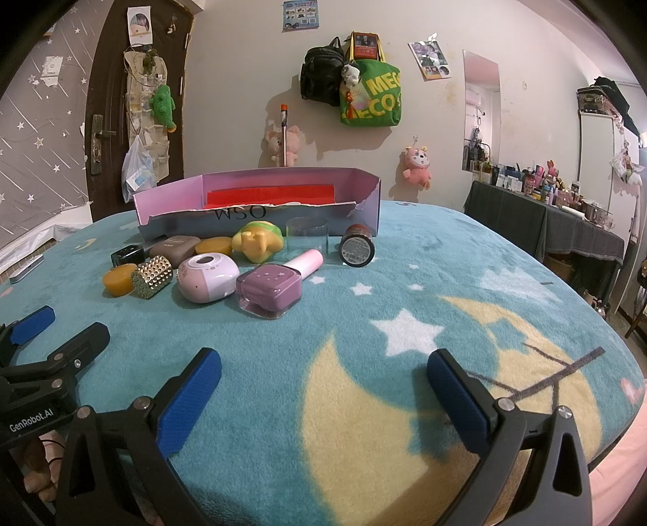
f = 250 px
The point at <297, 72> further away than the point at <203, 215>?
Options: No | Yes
Yes
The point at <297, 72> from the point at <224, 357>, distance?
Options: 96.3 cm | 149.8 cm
149.8 cm
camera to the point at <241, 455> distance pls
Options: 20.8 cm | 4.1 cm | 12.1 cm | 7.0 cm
7.0 cm
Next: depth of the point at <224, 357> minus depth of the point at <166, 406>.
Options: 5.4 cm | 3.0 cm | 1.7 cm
5.4 cm
